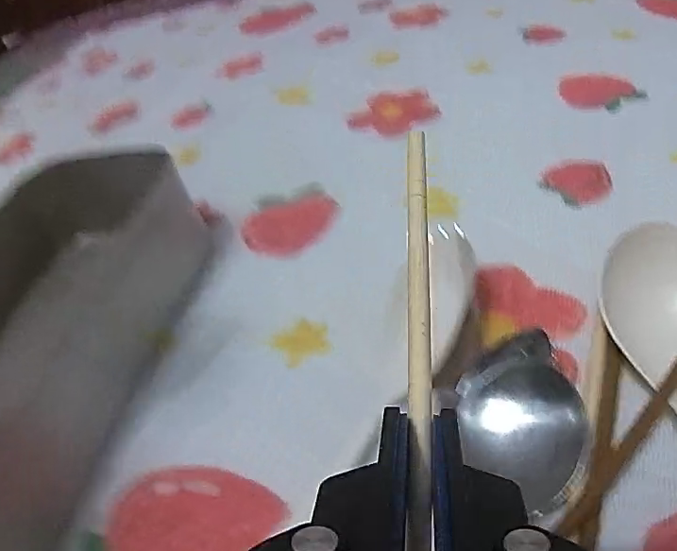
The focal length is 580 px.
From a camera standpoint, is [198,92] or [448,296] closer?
[448,296]

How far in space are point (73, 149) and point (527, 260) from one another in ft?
1.256

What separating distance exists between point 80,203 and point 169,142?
0.336 ft

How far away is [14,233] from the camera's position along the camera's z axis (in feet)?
0.968

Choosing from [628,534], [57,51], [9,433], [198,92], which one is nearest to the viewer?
[628,534]

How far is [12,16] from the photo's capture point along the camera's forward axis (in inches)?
64.47

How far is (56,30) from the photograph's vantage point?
4.887 feet

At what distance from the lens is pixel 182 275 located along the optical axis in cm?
26.2

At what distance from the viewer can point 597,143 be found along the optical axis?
0.278 metres

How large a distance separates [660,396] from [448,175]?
16.1 cm

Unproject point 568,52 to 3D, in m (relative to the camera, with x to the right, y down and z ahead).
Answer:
(0.155, -0.156, 0.359)

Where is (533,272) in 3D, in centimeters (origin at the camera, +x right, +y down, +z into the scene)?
(7.8, -0.1, 22.5)

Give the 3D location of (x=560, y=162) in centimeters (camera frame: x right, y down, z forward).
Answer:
(11.0, -5.8, 27.3)

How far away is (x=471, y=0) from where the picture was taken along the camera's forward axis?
18.50 inches

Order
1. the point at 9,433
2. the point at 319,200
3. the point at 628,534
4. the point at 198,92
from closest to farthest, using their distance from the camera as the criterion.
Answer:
the point at 628,534
the point at 9,433
the point at 319,200
the point at 198,92

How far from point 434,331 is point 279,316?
76 mm

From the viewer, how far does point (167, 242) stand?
0.817ft

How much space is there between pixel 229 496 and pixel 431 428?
103 millimetres

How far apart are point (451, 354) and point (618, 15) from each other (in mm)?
362

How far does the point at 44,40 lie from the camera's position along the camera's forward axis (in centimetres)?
142.7

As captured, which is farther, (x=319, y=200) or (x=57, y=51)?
(x=57, y=51)

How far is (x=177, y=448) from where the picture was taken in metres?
0.209

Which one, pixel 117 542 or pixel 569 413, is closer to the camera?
pixel 569 413
